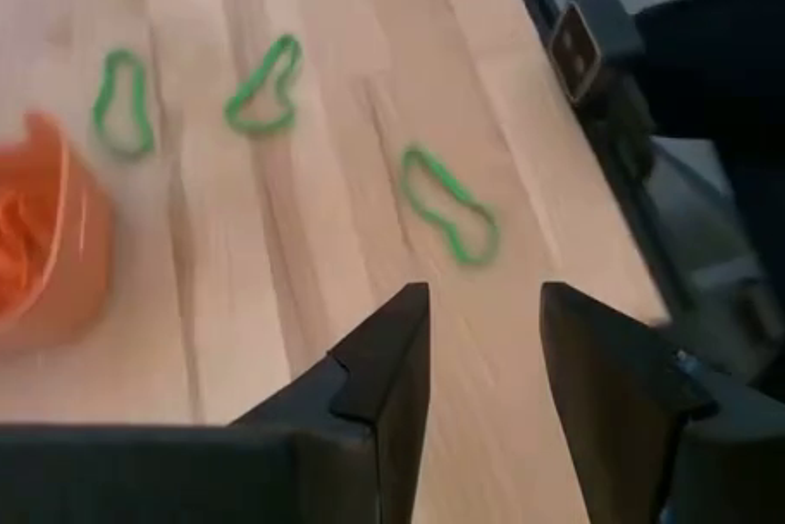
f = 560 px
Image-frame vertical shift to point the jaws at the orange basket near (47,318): Down
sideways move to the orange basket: Left: 0.173 meters
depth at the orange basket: 0.232 meters
